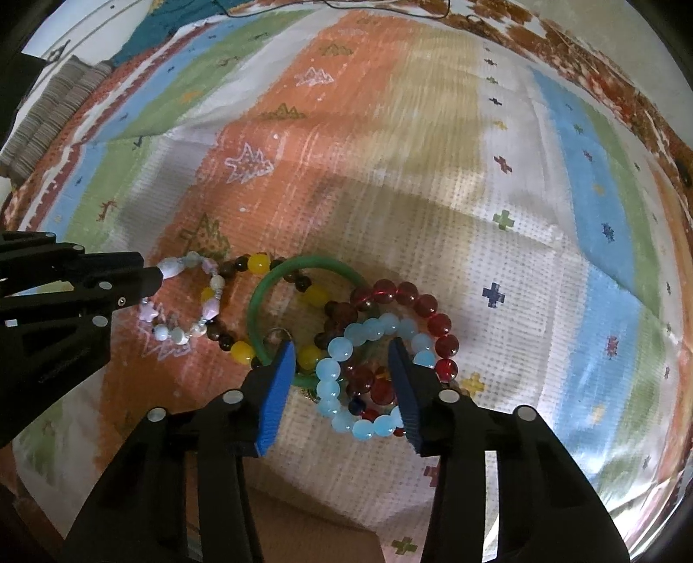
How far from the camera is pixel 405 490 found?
120mm

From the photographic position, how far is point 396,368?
0.102 m

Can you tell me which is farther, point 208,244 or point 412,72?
point 412,72

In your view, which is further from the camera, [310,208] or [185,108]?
[185,108]

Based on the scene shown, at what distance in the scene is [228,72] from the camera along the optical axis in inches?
8.75

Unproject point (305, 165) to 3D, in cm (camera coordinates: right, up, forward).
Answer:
(-2.9, 8.5, 17.8)

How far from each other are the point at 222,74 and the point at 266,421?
13.88 inches

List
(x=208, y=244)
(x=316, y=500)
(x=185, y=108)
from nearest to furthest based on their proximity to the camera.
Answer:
(x=316, y=500) < (x=208, y=244) < (x=185, y=108)

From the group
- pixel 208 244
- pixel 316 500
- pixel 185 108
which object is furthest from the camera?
pixel 185 108

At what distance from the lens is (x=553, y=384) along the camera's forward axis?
0.430 feet

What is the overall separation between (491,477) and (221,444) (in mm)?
159

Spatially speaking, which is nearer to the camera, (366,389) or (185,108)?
(366,389)

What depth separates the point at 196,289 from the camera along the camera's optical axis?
151 millimetres

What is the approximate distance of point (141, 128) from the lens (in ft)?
0.654

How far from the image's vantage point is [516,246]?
15.6cm

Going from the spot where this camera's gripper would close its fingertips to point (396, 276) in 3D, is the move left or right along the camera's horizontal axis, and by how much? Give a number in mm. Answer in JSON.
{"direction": "right", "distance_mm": 29}

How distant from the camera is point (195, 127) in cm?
18.8

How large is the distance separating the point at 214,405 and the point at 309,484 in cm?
9.6

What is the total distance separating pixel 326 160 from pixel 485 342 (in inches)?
6.39

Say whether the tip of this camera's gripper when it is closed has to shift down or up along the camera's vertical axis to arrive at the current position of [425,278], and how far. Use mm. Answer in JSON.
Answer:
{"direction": "up", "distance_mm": 39}

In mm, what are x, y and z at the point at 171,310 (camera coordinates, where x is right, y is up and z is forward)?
(-112, -18, 145)

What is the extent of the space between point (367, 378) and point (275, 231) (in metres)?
0.104

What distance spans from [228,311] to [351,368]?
8.1 centimetres

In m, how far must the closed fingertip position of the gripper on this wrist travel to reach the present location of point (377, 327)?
0.021

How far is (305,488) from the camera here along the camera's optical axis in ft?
0.398

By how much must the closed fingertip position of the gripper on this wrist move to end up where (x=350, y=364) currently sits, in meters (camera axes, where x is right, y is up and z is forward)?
(0.001, -0.004, 0.001)

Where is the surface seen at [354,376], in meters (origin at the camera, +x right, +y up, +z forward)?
(0.004, -0.046, 0.127)
